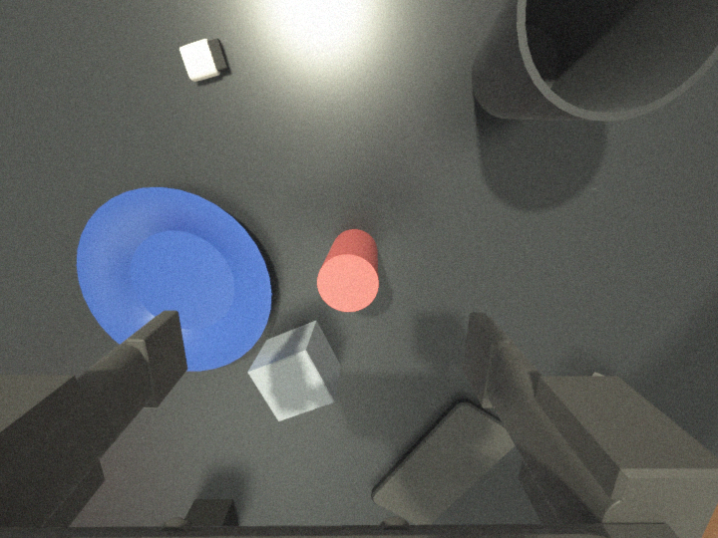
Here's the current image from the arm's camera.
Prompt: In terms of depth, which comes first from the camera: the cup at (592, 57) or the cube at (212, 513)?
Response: cup

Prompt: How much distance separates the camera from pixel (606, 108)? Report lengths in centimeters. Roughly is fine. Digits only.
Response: 15

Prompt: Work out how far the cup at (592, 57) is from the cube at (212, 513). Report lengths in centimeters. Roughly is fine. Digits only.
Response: 47

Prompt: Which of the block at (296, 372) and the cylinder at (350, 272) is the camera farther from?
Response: block

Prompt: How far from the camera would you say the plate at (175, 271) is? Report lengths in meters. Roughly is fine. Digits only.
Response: 0.26

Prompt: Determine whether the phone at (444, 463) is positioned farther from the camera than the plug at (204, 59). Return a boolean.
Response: True

